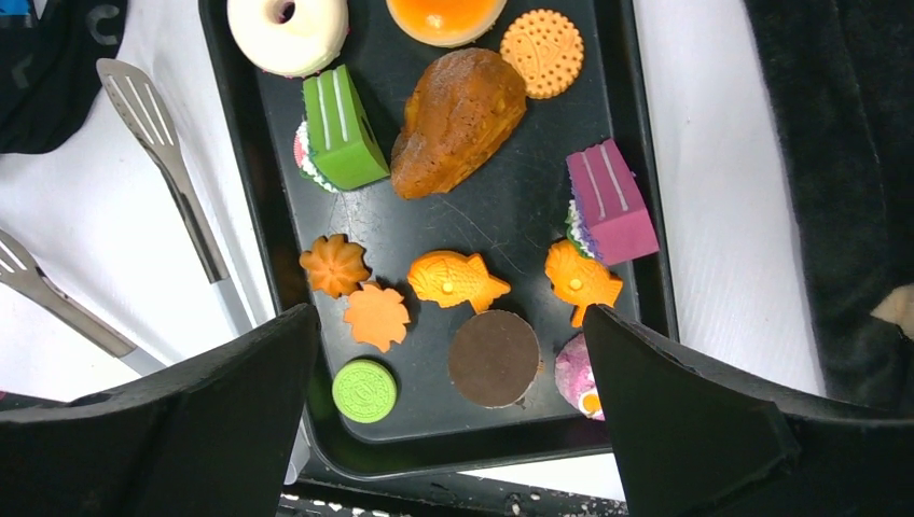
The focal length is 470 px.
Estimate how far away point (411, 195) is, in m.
0.291
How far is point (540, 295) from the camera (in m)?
0.300
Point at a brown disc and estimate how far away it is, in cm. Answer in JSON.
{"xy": [494, 358], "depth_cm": 27.4}
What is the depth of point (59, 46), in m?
0.278
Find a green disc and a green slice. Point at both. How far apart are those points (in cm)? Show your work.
Green disc: pixel (364, 390), depth ≈ 31.4 cm
Green slice: pixel (343, 129), depth ≈ 25.2 cm
Difference in the image plane ≈ 15.8 cm
Depth difference = 31.4 − 25.2 = 6.2 cm
Total distance = √(difference in the image plane² + depth difference²) = √(15.8² + 6.2²) = 17.0 cm
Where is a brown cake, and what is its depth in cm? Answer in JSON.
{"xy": [458, 108], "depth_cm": 25.7}
